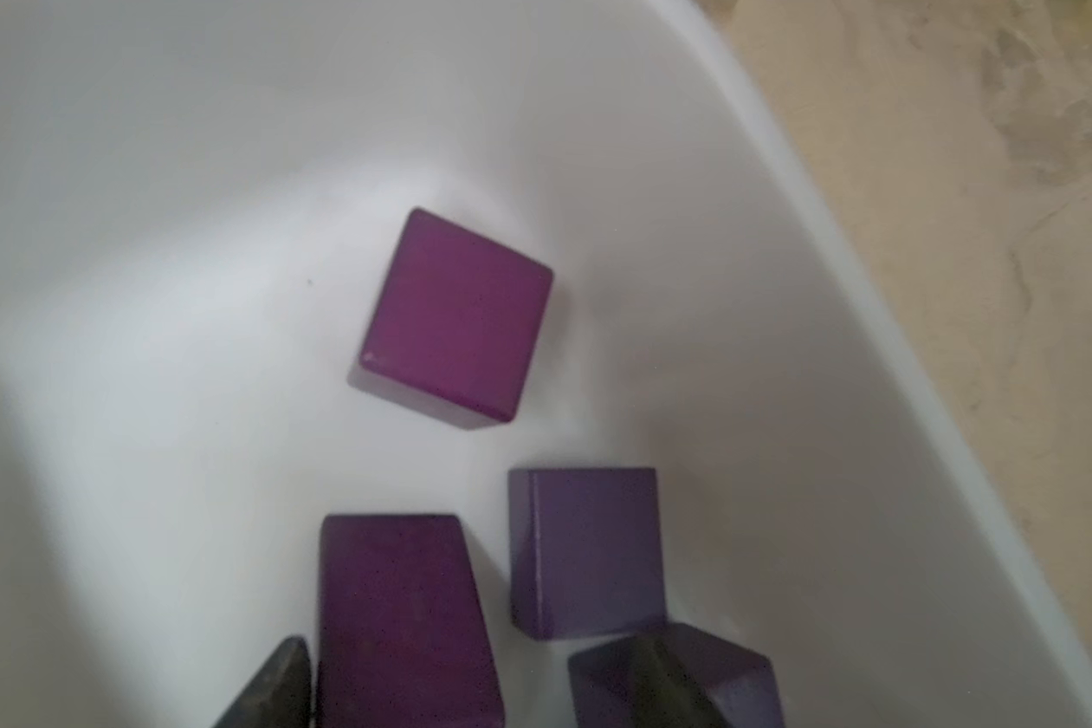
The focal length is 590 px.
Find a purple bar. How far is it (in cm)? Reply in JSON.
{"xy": [444, 358], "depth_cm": 10.7}
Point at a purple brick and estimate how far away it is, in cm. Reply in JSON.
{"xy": [410, 708], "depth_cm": 9.4}
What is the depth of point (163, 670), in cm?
11.6
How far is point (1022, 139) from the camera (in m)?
0.18
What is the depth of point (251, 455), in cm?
12.2
